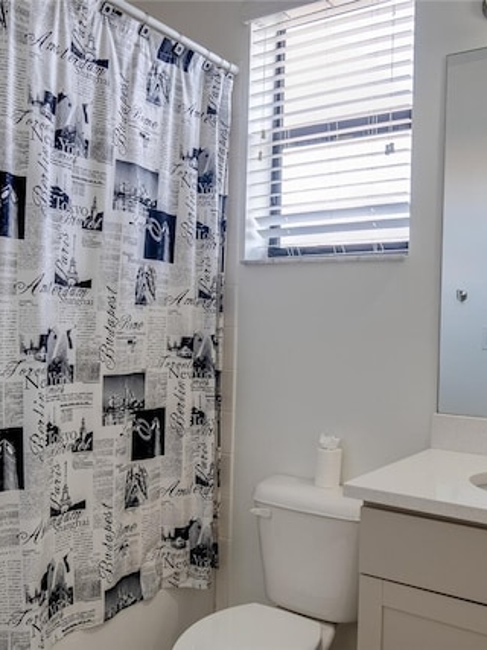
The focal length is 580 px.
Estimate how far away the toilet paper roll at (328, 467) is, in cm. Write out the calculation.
Edge pixels: (330, 448), (327, 488)
Actual span ~ 12.3 cm
Span in pixels = sqrt((330 - 327)**2 + (488 - 448)**2) = 40 px
Distance from the camera = focal length * actual span / span in pixels = 580 * 12.3 / 40 = 178.3 cm
